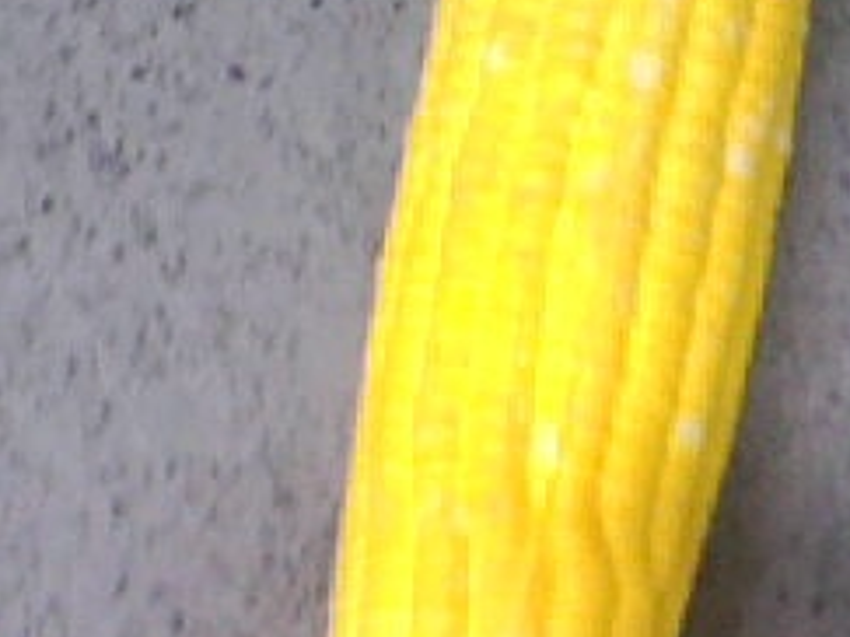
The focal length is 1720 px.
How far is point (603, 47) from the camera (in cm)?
21.9
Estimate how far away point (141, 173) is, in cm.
26.9
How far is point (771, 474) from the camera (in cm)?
25.1
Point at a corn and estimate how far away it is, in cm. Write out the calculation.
Location: (603, 117)
Edges: (357, 423), (716, 500)
Size in the image = sqrt((716 - 357)**2 + (500 - 423)**2) = 367 px
Physical size ~ 4.7 cm
Distance from the camera = focal length * physical size / size in the image = 1720 * 4.7 / 367 = 22.0 cm
